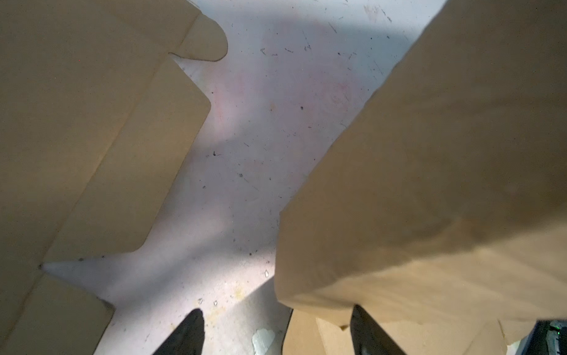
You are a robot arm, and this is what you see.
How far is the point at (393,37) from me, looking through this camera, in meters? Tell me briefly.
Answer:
The point at (393,37) sits about 0.324 m away.
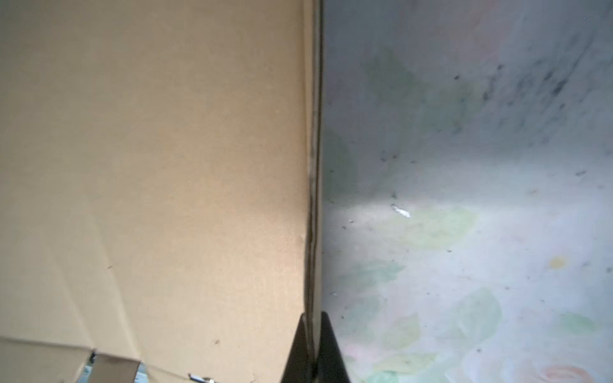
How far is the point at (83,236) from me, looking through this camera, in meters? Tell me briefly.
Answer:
The point at (83,236) sits about 0.163 m away.
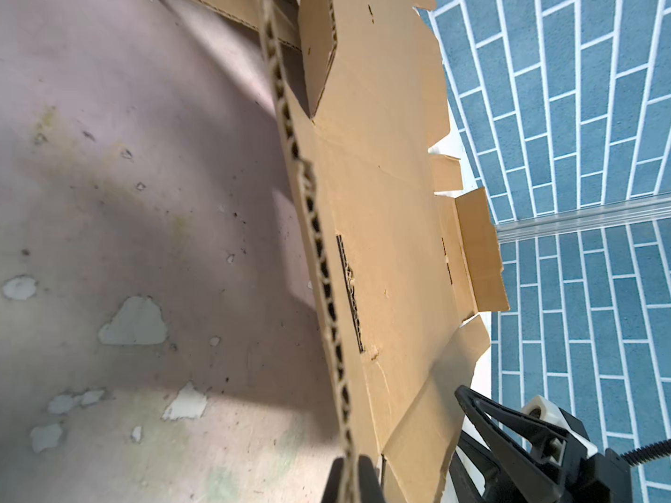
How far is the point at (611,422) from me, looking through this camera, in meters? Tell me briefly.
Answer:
The point at (611,422) sits about 0.501 m away.
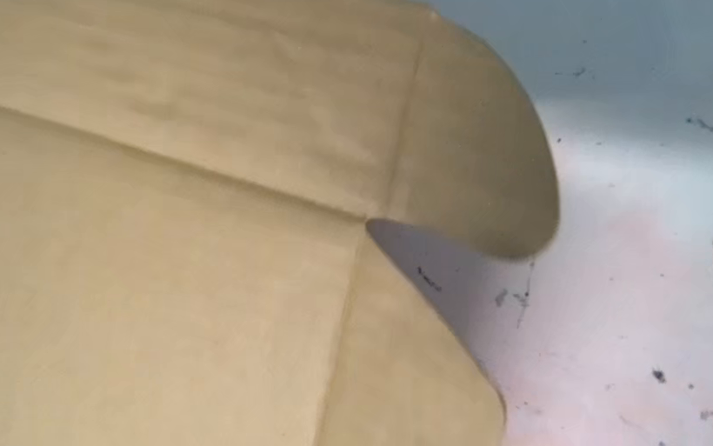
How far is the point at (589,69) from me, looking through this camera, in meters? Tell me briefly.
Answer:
The point at (589,69) sits about 0.177 m away.
